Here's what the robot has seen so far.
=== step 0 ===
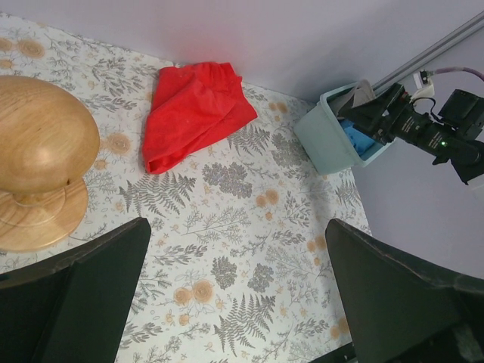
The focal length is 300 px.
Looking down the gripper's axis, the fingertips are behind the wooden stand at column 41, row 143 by eleven centimetres.
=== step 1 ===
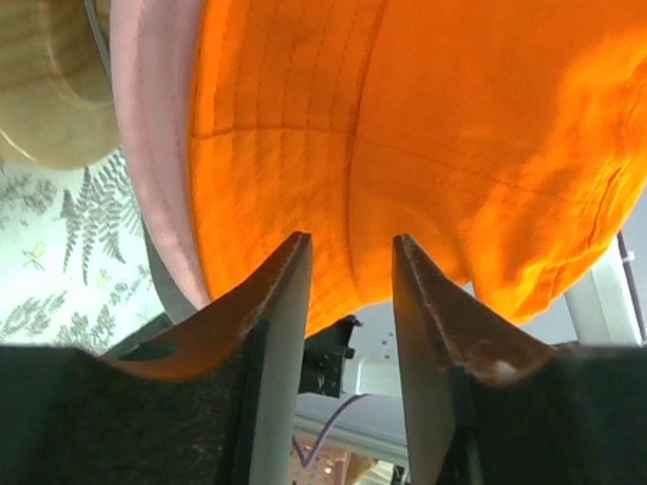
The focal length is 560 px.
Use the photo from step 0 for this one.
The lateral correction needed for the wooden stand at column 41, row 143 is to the left.
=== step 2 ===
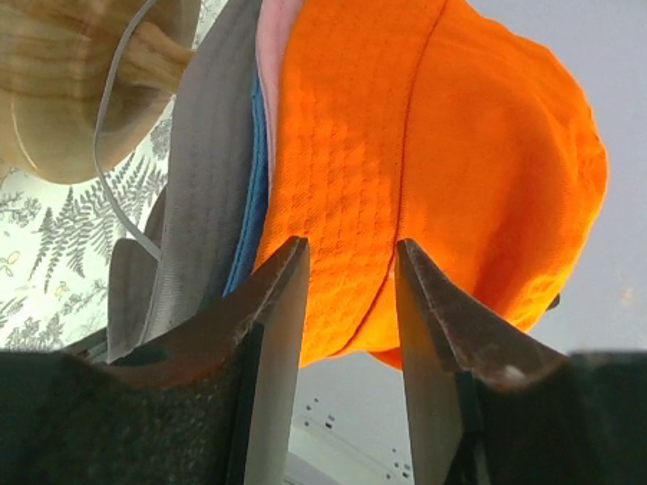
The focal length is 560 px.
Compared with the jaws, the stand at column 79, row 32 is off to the left.
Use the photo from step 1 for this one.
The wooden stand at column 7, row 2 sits fifteen centimetres from the gripper's fingertips.
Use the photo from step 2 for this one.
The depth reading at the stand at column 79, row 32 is twenty-five centimetres.
